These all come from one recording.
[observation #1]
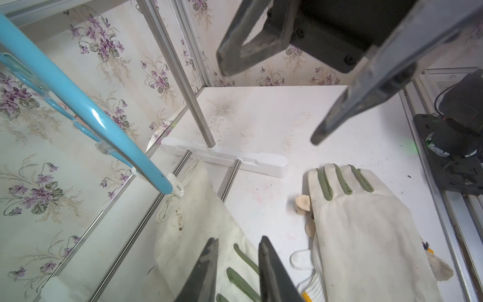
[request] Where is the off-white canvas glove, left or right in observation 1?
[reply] right
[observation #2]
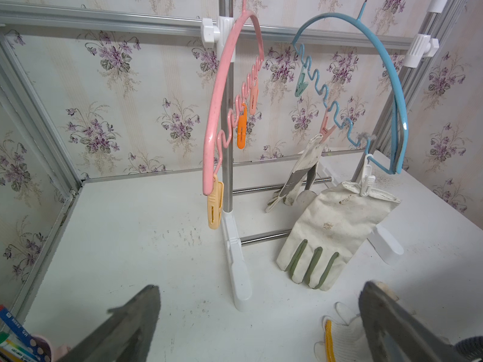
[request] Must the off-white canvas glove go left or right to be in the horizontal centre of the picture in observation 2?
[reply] left
